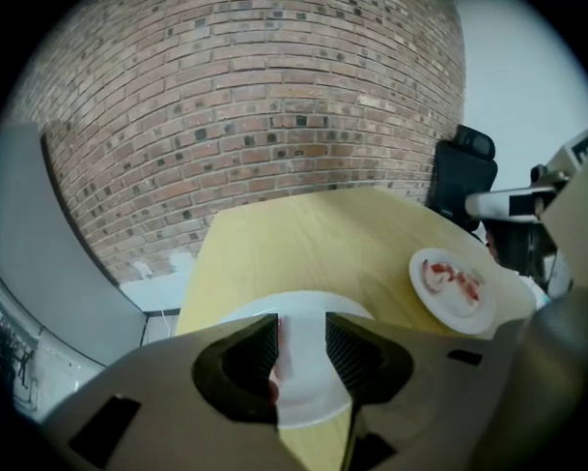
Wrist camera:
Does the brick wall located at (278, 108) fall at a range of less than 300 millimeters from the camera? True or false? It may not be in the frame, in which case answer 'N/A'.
false
